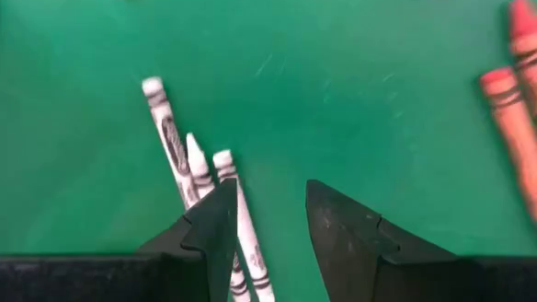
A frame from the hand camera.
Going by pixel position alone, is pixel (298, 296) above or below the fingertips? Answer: Below.
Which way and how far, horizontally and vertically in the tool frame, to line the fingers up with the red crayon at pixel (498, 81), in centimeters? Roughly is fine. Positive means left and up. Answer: (-9, 4)
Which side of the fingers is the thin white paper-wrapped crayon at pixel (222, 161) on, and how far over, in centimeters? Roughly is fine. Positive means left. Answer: 2
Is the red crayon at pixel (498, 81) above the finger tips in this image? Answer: Yes.
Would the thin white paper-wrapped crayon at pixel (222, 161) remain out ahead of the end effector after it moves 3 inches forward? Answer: No.
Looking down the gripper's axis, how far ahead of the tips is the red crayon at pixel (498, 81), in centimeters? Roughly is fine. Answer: 2
